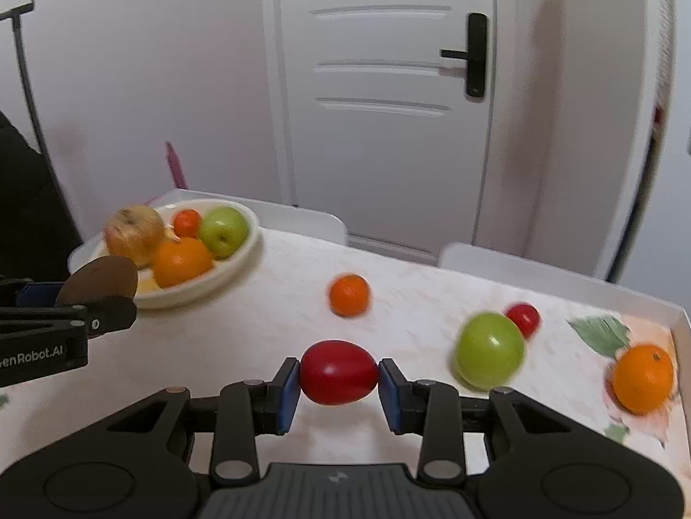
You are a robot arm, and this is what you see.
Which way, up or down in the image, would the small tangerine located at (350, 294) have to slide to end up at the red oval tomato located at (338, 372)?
down
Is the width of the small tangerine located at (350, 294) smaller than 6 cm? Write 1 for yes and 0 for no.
1
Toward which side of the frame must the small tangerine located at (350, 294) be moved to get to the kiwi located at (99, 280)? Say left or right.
left
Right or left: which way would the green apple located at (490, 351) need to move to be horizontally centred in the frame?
left
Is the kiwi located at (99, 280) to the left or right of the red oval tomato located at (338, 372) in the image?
left
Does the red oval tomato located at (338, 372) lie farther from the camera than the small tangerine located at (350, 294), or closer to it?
closer
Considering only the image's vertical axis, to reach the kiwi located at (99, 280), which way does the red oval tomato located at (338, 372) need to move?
up
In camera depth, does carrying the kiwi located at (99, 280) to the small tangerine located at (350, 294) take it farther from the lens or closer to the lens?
farther
